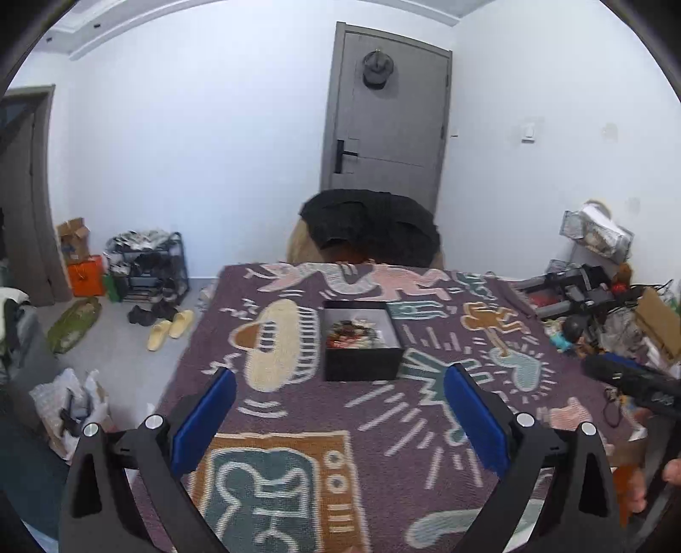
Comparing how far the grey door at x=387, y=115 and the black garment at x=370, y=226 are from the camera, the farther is the grey door.
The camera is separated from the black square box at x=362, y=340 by 1.2 ft.
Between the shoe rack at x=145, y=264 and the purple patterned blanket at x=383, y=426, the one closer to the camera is the purple patterned blanket.
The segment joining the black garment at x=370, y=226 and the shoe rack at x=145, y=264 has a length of 5.5 ft.
